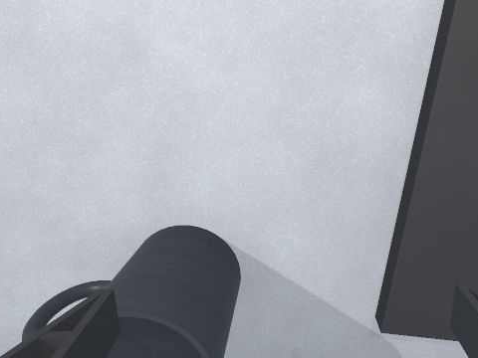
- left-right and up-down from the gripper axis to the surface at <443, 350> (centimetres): right 13; down 16
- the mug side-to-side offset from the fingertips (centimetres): left 6
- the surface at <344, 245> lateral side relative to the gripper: right
